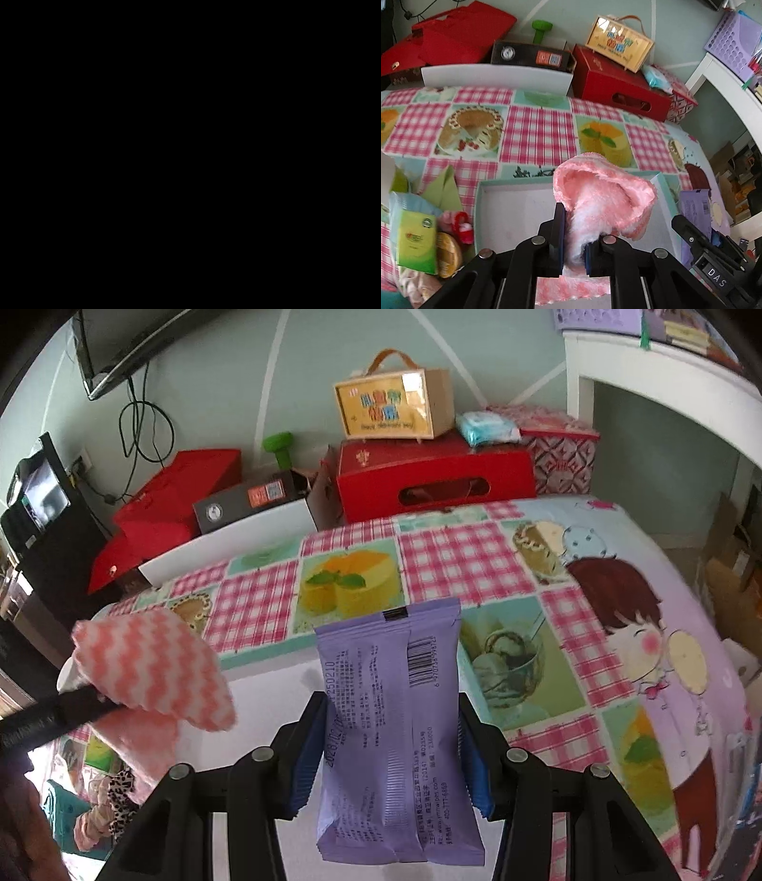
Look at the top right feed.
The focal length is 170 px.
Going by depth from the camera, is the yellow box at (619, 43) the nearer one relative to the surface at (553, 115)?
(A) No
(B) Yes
(A)
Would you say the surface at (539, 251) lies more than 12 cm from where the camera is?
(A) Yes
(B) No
(B)
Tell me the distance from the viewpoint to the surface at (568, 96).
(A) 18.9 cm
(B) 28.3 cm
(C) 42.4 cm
(C)
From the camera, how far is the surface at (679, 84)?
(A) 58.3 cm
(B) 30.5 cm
(A)
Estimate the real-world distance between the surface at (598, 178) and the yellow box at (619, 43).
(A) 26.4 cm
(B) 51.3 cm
(B)
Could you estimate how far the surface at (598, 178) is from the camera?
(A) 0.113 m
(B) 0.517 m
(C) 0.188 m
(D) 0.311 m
(A)
